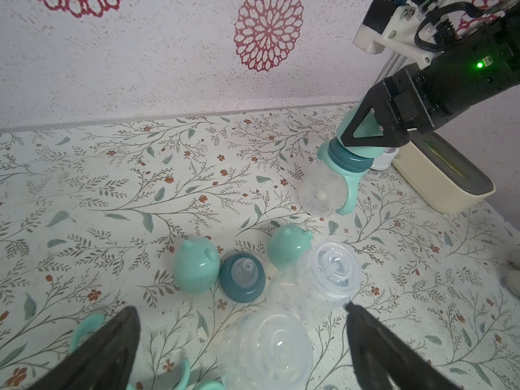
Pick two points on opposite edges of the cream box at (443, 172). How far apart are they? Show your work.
Real size: about 13.8 cm
Edge pixels: (422, 198), (461, 153)
Size in the image = sqrt((461 - 422)^2 + (198 - 153)^2) = 60 px
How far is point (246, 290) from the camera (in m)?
0.287
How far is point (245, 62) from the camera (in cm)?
51.7
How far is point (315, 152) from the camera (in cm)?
51.8
